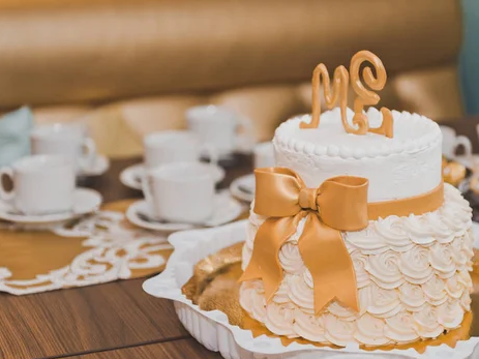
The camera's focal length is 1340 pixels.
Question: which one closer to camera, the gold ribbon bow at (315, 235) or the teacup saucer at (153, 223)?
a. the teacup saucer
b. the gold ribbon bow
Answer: b

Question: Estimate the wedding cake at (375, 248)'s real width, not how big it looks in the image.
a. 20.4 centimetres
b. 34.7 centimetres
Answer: a

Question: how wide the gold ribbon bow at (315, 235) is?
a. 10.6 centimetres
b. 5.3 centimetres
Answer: a

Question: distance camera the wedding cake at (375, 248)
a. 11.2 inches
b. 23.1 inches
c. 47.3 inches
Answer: c

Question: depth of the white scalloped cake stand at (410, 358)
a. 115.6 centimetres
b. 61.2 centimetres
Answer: a

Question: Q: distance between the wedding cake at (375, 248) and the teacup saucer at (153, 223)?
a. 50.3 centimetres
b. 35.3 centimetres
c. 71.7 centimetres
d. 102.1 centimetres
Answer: a

